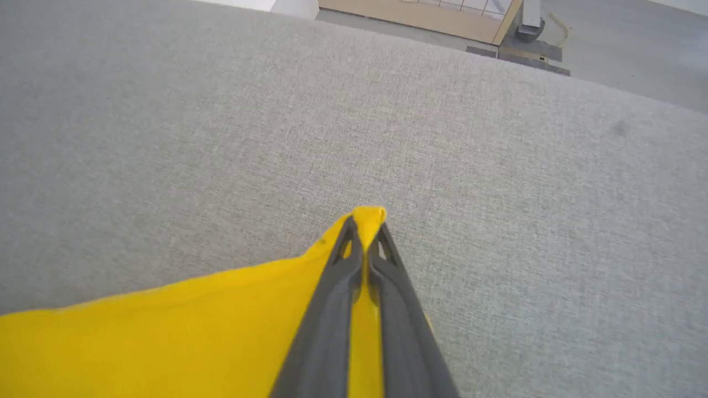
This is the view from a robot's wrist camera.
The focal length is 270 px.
| the point at x=385, y=78 depth (from camera) | 191 mm |
| the point at x=444, y=214 depth (from camera) | 152 mm |
| camera depth of the grey cushion located at x=220, y=110 | 179 mm |
| camera depth of the point at x=219, y=179 | 160 mm |
